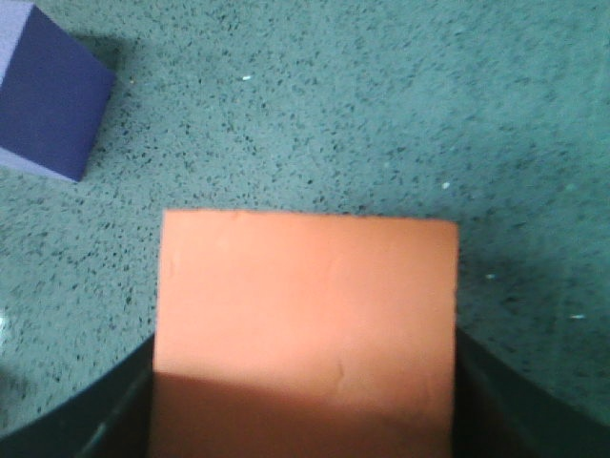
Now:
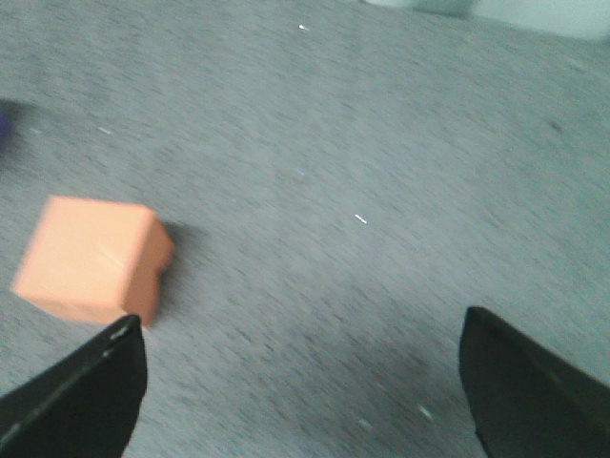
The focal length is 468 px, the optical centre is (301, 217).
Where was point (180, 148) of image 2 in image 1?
[371, 102]
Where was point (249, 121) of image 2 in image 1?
[492, 39]
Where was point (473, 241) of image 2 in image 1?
out of view
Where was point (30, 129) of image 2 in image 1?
[142, 82]
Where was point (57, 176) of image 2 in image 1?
[188, 162]
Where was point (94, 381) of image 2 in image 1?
on the gripper
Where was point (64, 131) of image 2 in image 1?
[189, 83]
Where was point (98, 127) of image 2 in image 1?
[238, 73]
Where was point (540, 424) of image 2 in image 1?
on the gripper
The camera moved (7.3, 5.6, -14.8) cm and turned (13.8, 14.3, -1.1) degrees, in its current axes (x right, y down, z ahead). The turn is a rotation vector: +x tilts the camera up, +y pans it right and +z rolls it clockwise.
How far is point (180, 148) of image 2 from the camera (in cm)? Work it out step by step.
Same point in image 1: (371, 102)
Lens distortion: small
Corrected for the turn = (371, 102) rotated by (-13.8, -14.3, 1.1) degrees = (254, 218)
Parallax in x = 254 - 180 = 74 px
Pixels from centre = 254 - 301 = -47 px
Depth = (focal length * move right - pixels from centre * move ahead) / parallax = (468 * 7.3 - (-47) * (-14.8)) / 74 = (3416.4 - 695.6) / 74 = 2720.8 / 74 = 36.8 cm
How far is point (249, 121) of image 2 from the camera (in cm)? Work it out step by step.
Same point in image 1: (492, 39)
Lens distortion: small
Corrected for the turn = (492, 39) rotated by (-13.8, -14.3, 1.1) degrees = (361, 169)
Parallax in x = 361 - 249 = 112 px
Pixels from centre = 361 - 301 = 60 px
Depth = (focal length * move right - pixels from centre * move ahead) / parallax = (468 * 7.3 - 60 * (-14.8)) / 112 = (3416.4 - (-888)) / 112 = 4304.4 / 112 = 38.4 cm
